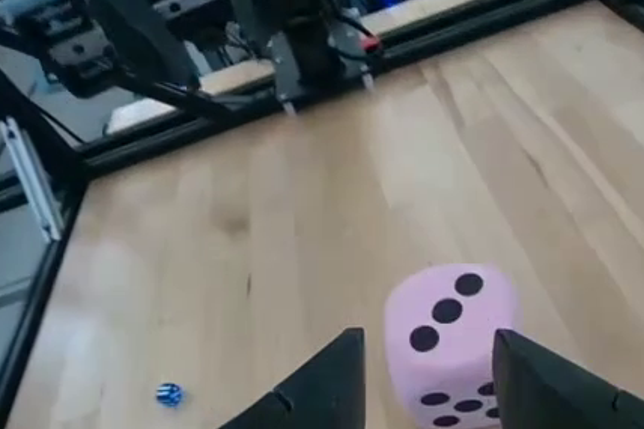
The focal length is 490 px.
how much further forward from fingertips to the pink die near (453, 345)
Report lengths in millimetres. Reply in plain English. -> For the fingertips to be even with the pink die near (453, 345), the arm must advance 141 millimetres.
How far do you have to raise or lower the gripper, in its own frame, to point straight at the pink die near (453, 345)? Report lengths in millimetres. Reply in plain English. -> The up/down offset of the pink die near (453, 345) from the tool axis, in the end effector's frame, is 80 millimetres down.
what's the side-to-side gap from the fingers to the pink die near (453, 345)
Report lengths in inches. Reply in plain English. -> The left/right gap between the gripper fingers and the pink die near (453, 345) measures 1 inch to the right.
